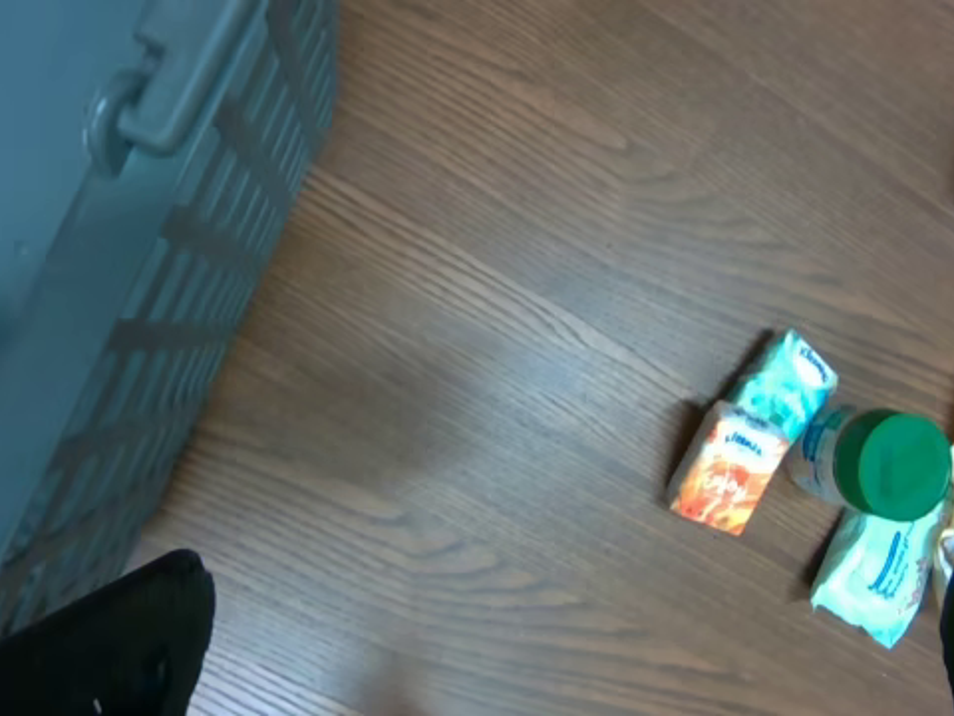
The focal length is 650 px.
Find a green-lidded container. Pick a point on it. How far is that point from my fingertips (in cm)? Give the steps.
Where the fingertips would meet: at (551, 588), depth ≈ 9.5 cm
Green-lidded container: at (869, 460), depth ≈ 37.7 cm
Ahead = object depth − fingertip depth = 37.7 − 9.5 = 28.2 cm
Right of the fingertips ≈ 18.3 cm
Down from the fingertips ≈ 2.5 cm
Total distance = √(ahead² + right² + down²) = √(28.2² + 18.3² + 2.5²) = 33.7 cm
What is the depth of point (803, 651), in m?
0.462
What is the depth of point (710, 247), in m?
0.447
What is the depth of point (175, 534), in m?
0.376
